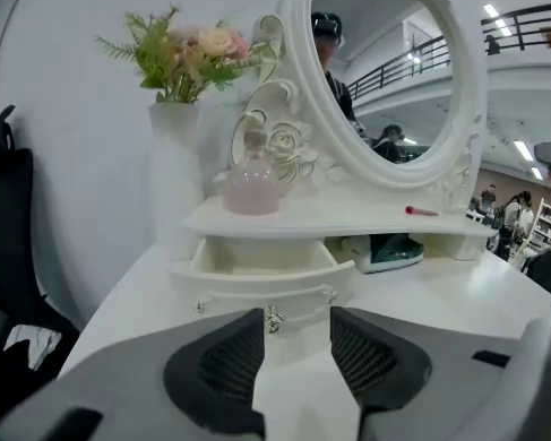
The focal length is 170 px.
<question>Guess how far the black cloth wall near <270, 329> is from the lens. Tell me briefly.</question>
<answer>I can't see the black cloth wall here.</answer>
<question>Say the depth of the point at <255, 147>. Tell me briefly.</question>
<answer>Somewhere near 8.6 inches.</answer>
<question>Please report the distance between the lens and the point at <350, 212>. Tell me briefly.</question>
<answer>Approximately 10.7 inches.</answer>
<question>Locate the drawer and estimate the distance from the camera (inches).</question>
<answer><261, 266>, 9.4 inches</answer>
